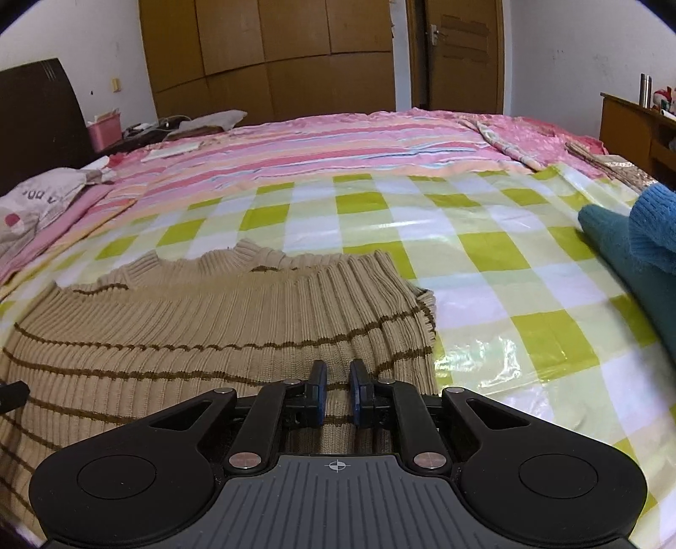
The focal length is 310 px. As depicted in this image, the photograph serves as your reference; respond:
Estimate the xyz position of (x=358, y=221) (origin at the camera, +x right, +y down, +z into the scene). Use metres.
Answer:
(0.020, -0.070, 0.315)

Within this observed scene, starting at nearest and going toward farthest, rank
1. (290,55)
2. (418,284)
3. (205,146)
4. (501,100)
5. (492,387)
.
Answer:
(492,387) < (418,284) < (205,146) < (290,55) < (501,100)

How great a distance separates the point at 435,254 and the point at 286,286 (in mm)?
132

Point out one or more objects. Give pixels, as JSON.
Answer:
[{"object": "teal garment", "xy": [625, 254]}]

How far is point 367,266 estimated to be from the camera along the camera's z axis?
0.220m

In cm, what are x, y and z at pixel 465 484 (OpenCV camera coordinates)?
(2.4, 3.7, 4.8)

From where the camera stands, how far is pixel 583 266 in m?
0.234

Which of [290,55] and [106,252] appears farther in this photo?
[290,55]

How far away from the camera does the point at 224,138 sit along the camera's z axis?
2.966ft

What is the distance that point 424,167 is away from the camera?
18.58 inches

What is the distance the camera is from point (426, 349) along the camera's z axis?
16.2 cm

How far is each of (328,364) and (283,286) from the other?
0.309ft

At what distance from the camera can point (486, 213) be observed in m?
0.318

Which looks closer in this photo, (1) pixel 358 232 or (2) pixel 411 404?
(2) pixel 411 404

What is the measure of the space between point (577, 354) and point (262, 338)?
0.209m

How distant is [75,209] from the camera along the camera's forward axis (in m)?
0.546

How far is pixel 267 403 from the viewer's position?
7.9 cm

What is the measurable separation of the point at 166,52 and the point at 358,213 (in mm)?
2232
